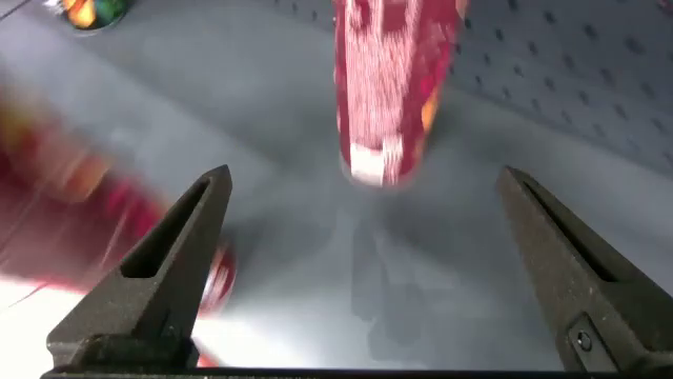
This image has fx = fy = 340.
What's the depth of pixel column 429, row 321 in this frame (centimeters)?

Looks like 22.7 cm.

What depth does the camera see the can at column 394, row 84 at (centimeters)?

17.0 cm from the camera.

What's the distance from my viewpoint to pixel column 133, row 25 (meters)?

Around 0.388 m.

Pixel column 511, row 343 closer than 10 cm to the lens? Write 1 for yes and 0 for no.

0

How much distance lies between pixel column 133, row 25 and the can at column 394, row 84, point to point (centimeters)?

~35.7 cm

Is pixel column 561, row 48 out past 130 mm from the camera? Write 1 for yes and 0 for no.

1

